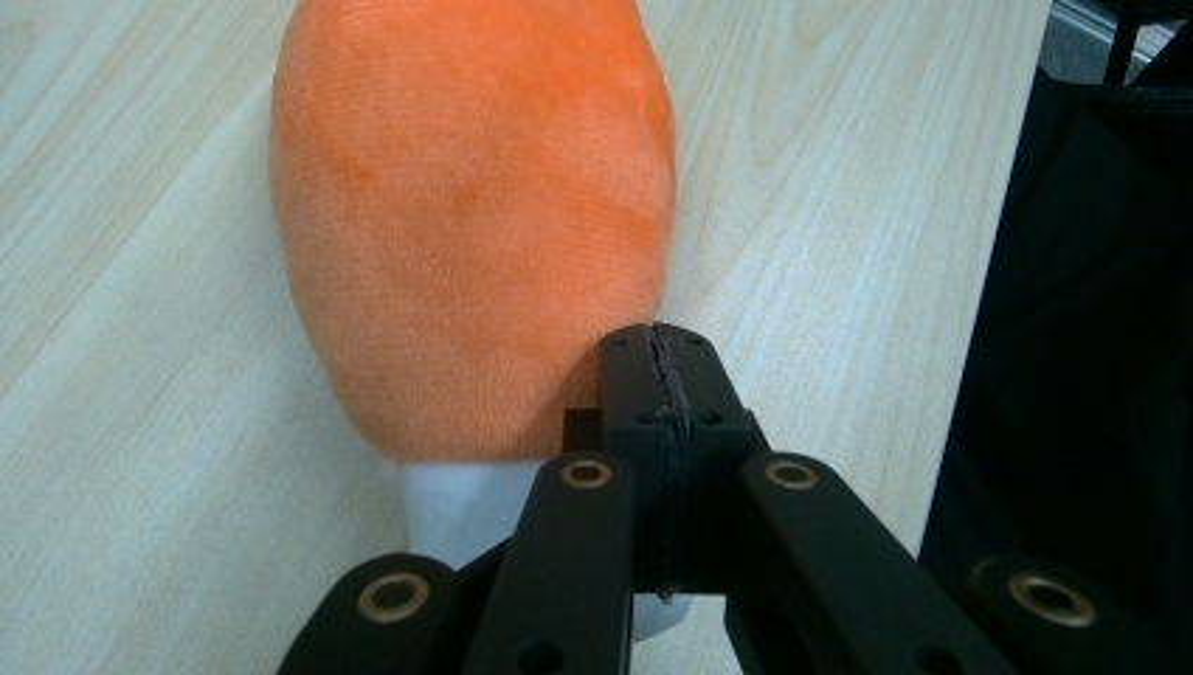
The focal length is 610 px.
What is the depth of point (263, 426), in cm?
12.7
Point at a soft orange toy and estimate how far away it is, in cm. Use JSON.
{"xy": [474, 136], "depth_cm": 9.7}
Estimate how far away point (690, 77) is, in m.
0.17
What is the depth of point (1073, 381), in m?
0.25
